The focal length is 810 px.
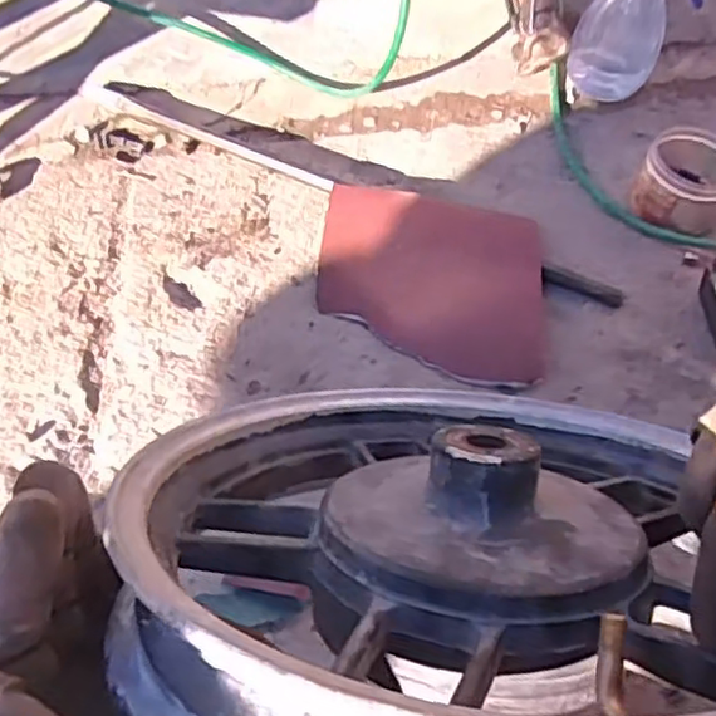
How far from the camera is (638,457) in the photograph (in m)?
0.386

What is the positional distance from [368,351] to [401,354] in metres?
0.027

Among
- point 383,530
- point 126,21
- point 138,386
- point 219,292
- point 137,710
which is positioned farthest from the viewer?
point 126,21

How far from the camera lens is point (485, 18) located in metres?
0.876

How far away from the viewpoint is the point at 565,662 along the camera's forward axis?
0.254 m

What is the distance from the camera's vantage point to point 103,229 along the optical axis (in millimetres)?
727

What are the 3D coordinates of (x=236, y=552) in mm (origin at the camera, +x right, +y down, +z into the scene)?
(-44, 71, 294)

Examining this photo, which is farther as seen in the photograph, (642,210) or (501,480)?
(642,210)

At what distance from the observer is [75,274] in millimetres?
694

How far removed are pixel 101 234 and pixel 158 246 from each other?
0.183 ft

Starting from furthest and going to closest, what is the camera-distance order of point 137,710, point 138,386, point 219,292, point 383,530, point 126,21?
1. point 126,21
2. point 219,292
3. point 138,386
4. point 383,530
5. point 137,710

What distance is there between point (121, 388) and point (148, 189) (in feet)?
0.736

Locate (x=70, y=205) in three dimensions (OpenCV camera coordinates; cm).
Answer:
(-26.6, -14.1, 74.0)

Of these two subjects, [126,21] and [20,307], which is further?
[126,21]

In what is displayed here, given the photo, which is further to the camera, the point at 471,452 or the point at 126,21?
the point at 126,21

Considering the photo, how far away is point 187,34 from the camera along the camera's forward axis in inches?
32.27

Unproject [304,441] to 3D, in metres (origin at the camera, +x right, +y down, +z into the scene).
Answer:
(-0.026, 0.041, 0.396)

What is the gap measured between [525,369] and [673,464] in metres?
0.279

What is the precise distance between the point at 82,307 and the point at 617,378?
0.446 meters

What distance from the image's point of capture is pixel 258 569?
11.58 inches

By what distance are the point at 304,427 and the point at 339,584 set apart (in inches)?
5.28

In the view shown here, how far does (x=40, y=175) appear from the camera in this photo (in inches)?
29.79

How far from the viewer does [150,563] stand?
240 millimetres
